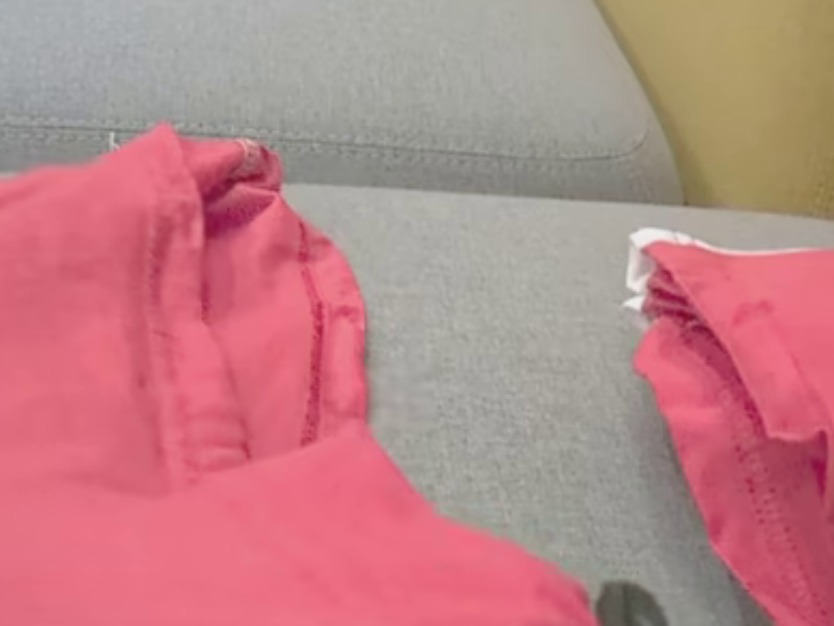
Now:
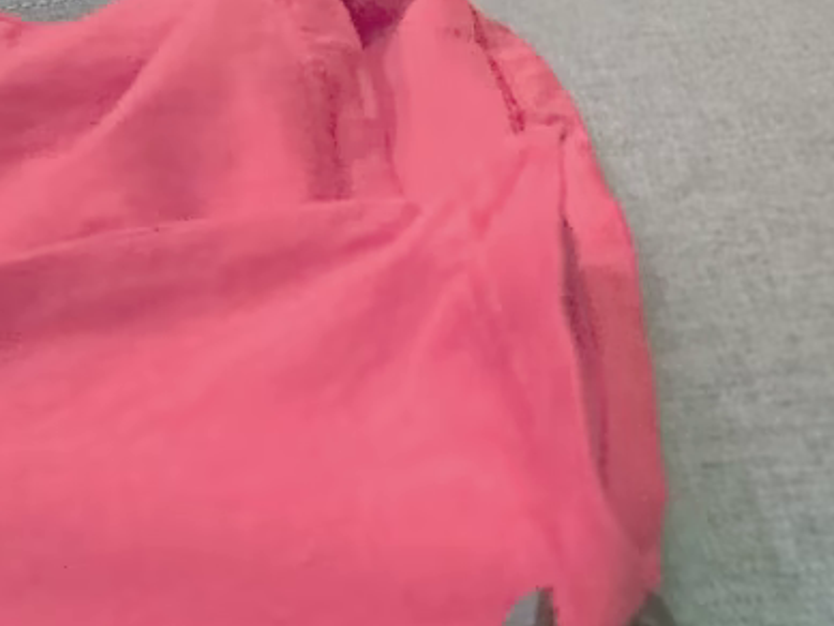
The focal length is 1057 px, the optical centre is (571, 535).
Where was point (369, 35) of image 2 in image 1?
[217, 233]
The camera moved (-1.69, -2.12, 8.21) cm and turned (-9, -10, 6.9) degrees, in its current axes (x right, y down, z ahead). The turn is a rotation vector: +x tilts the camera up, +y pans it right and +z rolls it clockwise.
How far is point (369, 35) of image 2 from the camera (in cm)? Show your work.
Same point in image 1: (217, 233)
Lens distortion: small
With the camera's turn undone = (217, 233) rotated by (9, 10, -6.9) degrees = (356, 98)
Parallax in y = 98 - 35 = 63 px
Pixels from centre = 98 - 535 = -437 px
Depth = (focal length * move down - pixels from centre * move ahead) / parallax = (1057 * (-2.12) - (-437) * 8.21) / 63 = (-2240.84 - (-3587.77)) / 63 = 1346.93 / 63 = 21.4 cm
